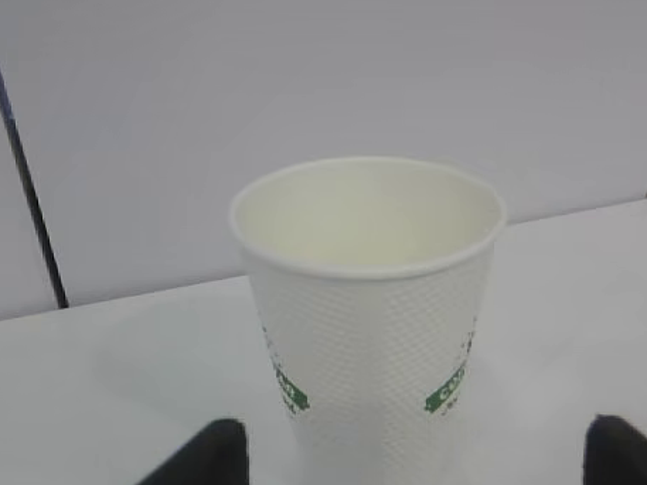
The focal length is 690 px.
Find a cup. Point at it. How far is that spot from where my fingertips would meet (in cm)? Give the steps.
Where the fingertips would meet: pixel (421, 476), depth ≈ 12.0 cm
Cup: pixel (371, 338), depth ≈ 22.2 cm
Ahead = object depth - fingertip depth = 22.2 - 12.0 = 10.2 cm
Right of the fingertips ≈ -1.4 cm
Down from the fingertips ≈ -1.7 cm
Total distance = sqrt(ahead^2 + right^2 + down^2) = sqrt(10.2^2 + (-1.4)^2 + (-1.7)^2) = 10.4 cm
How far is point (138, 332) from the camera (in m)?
0.394
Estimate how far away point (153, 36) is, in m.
0.365
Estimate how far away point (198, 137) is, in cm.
40.3
